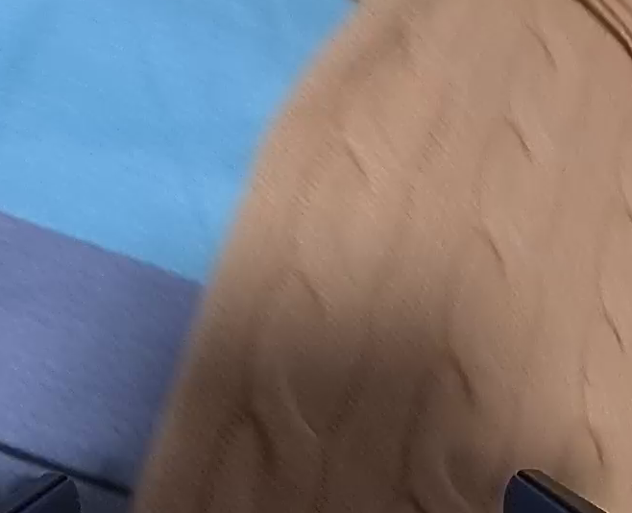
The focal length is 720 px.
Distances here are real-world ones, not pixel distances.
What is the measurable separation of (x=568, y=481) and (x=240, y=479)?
0.350 ft

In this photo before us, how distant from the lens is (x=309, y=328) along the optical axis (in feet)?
0.669

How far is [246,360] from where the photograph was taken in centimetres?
19.5

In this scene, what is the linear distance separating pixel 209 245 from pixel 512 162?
0.355 ft

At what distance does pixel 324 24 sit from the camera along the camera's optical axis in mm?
241

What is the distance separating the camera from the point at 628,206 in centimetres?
25.2

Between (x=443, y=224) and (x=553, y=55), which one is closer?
(x=443, y=224)

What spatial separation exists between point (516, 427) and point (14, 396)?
15.0 centimetres

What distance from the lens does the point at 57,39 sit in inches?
8.48

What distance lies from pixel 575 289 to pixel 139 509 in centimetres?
15.9

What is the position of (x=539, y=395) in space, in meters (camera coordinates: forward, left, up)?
(0.219, -0.072, -0.044)

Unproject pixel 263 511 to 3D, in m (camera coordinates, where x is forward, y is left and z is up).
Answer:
(0.183, 0.014, -0.068)

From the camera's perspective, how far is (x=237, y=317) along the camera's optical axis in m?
0.198

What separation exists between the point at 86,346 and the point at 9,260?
0.113ft

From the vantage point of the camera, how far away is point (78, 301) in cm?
19.5

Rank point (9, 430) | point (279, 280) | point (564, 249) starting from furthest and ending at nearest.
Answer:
point (564, 249)
point (279, 280)
point (9, 430)

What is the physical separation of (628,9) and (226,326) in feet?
0.652

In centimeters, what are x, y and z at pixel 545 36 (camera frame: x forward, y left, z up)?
(25.4, -8.7, 8.5)

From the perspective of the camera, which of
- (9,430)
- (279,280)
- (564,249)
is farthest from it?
(564,249)

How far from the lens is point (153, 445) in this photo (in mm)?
180

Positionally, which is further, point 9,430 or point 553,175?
point 553,175

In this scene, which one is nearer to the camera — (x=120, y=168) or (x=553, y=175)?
(x=120, y=168)

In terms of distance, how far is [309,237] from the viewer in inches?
8.35
